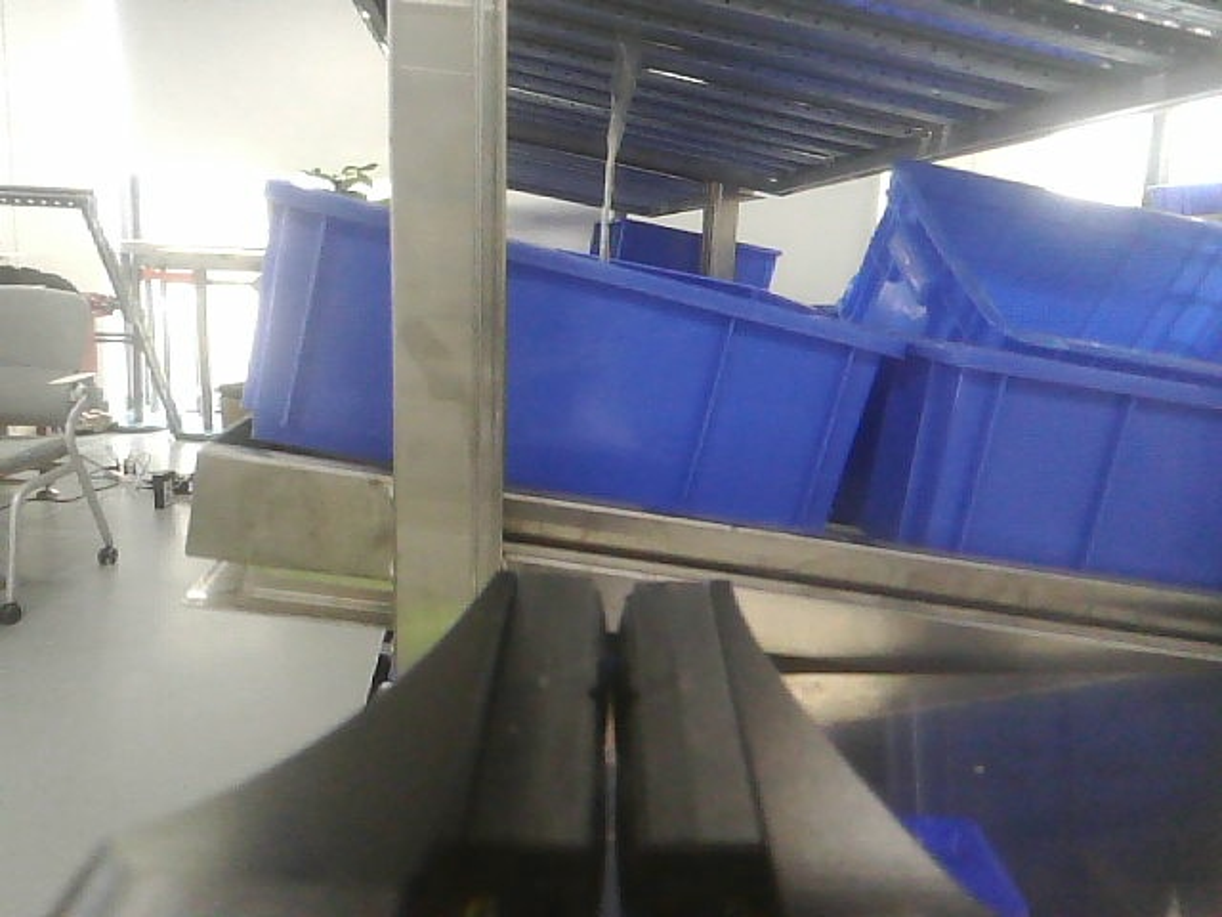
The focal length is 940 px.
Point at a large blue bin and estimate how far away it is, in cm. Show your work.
Location: (1012, 457)
Edge pixels: (1038, 561), (1071, 363)
Size in pixels = sqrt((1071 - 1038)^2 + (561 - 363)^2) = 201 px
Actual size ≈ 14.4 cm
Depth = focal length * actual size / size in pixels = 940 * 14.4 / 201 = 67.3 cm
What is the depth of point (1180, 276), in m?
0.98
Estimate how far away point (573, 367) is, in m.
0.67
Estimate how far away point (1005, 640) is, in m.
0.62
